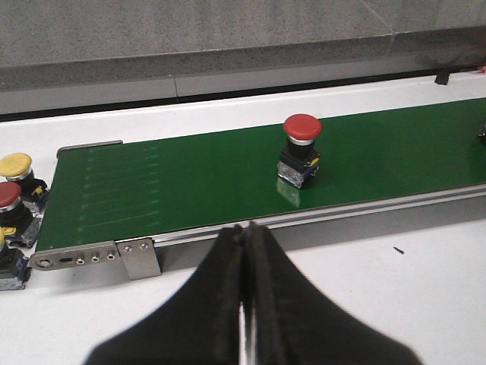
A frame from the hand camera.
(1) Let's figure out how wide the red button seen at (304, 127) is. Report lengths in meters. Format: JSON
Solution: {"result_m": 0.038}
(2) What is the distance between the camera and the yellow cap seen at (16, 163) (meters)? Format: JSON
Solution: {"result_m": 0.441}
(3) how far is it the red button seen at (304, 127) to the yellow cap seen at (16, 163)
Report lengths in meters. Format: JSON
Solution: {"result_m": 0.335}
